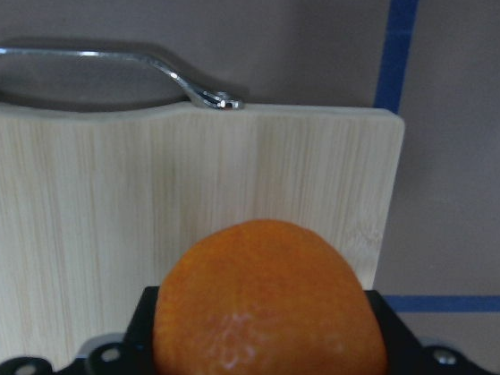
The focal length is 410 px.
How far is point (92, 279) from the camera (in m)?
0.174
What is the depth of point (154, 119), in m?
0.151
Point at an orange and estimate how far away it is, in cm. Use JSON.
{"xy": [261, 303], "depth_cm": 11.2}
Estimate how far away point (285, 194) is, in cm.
16.2
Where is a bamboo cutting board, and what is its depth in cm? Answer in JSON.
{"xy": [67, 211], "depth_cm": 16.3}
